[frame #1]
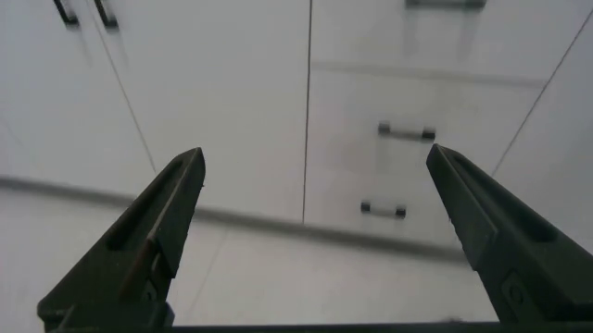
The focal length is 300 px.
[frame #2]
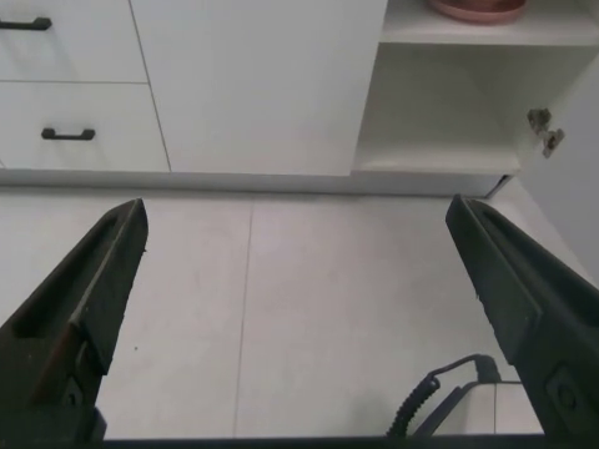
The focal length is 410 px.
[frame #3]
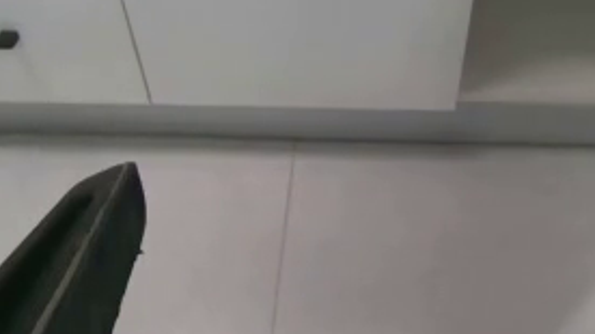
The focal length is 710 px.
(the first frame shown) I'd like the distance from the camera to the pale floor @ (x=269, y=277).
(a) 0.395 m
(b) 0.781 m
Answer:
b
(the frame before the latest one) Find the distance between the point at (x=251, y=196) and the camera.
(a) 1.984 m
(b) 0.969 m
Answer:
b
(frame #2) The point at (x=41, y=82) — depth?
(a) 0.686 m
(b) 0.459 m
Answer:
a
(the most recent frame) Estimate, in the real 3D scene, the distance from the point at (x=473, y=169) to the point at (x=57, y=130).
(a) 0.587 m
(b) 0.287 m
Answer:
a
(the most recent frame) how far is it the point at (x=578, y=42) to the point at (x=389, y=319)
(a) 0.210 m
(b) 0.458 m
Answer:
b
